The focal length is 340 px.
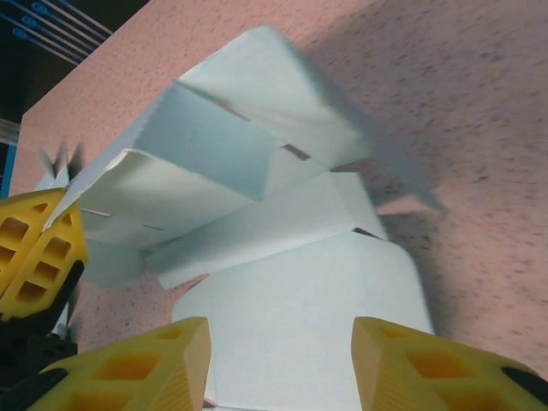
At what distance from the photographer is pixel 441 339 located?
0.074m

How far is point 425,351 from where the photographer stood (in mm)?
70

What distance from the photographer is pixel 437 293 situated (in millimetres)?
182

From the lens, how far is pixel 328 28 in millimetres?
262

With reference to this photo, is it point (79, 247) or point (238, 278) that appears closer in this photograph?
point (79, 247)

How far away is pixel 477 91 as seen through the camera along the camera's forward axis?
0.189 meters

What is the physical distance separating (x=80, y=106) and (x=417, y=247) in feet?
1.810

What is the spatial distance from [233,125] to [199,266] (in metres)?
0.177

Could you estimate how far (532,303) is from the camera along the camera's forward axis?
0.157 meters

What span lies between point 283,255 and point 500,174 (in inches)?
5.61

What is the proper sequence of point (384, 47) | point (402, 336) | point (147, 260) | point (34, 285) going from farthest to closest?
1. point (147, 260)
2. point (384, 47)
3. point (34, 285)
4. point (402, 336)

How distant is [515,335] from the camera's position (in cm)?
15.8

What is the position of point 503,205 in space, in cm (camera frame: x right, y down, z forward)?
(11.8, -0.2, 17.1)

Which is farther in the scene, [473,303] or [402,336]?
[473,303]

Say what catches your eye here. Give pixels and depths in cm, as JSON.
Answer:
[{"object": "box", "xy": [291, 291], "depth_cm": 23.6}]

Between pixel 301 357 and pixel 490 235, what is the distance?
0.445ft

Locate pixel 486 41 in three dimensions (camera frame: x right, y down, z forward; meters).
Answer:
(0.122, -0.097, 0.191)

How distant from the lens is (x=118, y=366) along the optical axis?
0.233 ft
